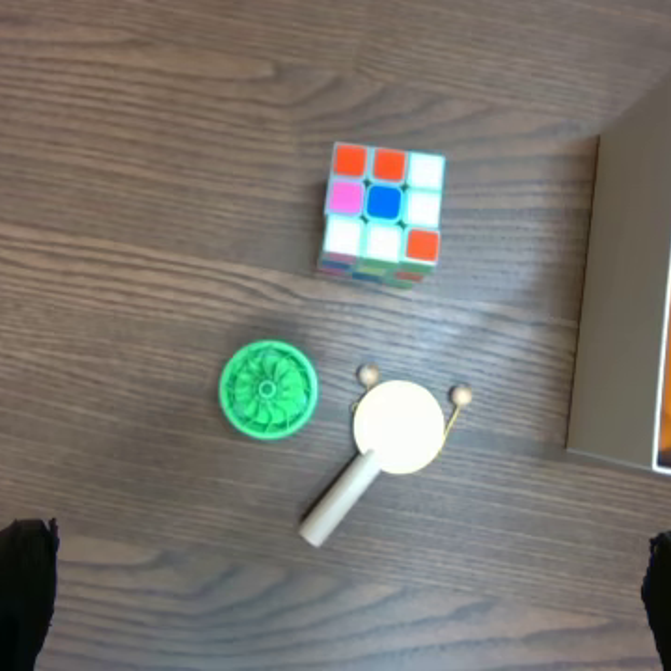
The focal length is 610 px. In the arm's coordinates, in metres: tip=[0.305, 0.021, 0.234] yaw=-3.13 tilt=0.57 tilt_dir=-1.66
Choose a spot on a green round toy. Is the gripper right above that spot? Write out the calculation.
Green round toy: at (267, 379)
Going straight down, the gripper lands at: (322, 445)
Offset right in the picture ≈ -0.031 m
Offset up in the picture ≈ 0.036 m
Picture right, in the arm's axes = (cos(yaw), sin(yaw)) = (cos(-3.13), sin(-3.13)) = (-1.000, -0.012)
Picture up, in the arm's axes = (-sin(yaw), cos(yaw)) = (0.012, -1.000)
Move = offset right · picture right + offset up · picture up = -0.031 · (-1.000, -0.012) + 0.036 · (0.012, -1.000) = (0.031, -0.036) m
Goal = tip + move = (0.305, 0.021) + (0.031, -0.036) = (0.336, -0.015) m
Distance to move = √(0.031² + (-0.036)²) = 0.048 m
Lined up (within 0.02 m)? 0.048 ≥ 0.02, so no
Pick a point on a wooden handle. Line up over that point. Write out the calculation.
Wooden handle: at (358, 476)
Going straight down, the gripper lands at: (322, 445)
Offset right in the picture ≈ 0.019 m
Offset up in the picture ≈ -0.014 m
Picture right, in the arm's axes = (cos(yaw), sin(yaw)) = (cos(-3.13), sin(-3.13)) = (-1.000, -0.012)
Picture up, in the arm's axes = (-sin(yaw), cos(yaw)) = (0.012, -1.000)
Move = offset right · picture right + offset up · picture up = 0.019 · (-1.000, -0.012) + (-0.014) · (0.012, -1.000) = (-0.019, 0.014) m
Goal = tip + move = (0.305, 0.021) + (-0.019, 0.014) = (0.286, 0.035) m
Distance to move = √((-0.019)² + 0.014²) = 0.024 m
Lined up before moving (within 0.02 m)? 0.024 ≥ 0.02, so no
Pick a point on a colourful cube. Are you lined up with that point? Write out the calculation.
Colourful cube: at (383, 205)
Going straight down, the gripper lands at: (322, 445)
Offset right in the picture ≈ 0.025 m
Offset up in the picture ≈ 0.119 m
Picture right, in the arm's axes = (cos(yaw), sin(yaw)) = (cos(-3.13), sin(-3.13)) = (-1.000, -0.012)
Picture up, in the arm's axes = (-sin(yaw), cos(yaw)) = (0.012, -1.000)
Move = offset right · picture right + offset up · picture up = 0.025 · (-1.000, -0.012) + 0.119 · (0.012, -1.000) = (-0.024, -0.119) m
Goal = tip + move = (0.305, 0.021) + (-0.024, -0.119) = (0.281, -0.098) m
Distance to move = √((-0.024)² + (-0.119)²) = 0.121 m
Lined up (within 0.02 m)? 0.121 ≥ 0.02, so no
